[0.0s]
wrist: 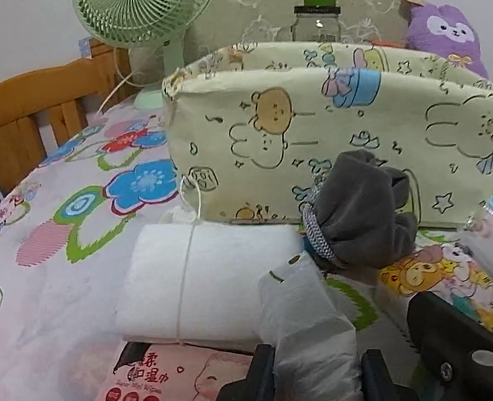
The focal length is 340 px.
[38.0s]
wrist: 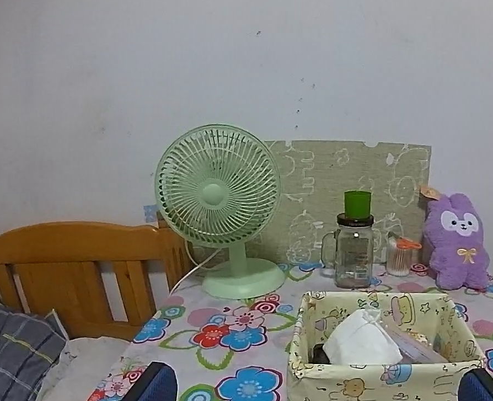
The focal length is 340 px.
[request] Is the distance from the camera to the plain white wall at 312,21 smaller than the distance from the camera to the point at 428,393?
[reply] nope
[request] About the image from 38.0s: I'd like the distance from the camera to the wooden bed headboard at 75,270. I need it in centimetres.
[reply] Looks like 89.4 cm.
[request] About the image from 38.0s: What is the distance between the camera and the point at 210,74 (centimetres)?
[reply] Its depth is about 74.8 cm.
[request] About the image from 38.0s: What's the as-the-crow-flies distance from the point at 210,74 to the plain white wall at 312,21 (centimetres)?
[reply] About 25.5 cm apart.
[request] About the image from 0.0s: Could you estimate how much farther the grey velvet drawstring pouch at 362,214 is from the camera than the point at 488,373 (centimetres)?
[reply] 9.3 cm behind.
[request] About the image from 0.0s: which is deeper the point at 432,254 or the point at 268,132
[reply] The point at 268,132 is farther.
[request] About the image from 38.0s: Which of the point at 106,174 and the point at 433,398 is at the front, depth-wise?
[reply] The point at 433,398 is nearer.
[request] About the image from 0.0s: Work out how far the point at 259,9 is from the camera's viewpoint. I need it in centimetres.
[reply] About 58.7 cm.
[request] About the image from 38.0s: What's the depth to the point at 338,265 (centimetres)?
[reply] That's 63.0 cm.
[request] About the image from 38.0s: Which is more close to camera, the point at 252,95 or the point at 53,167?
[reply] The point at 252,95 is nearer the lens.
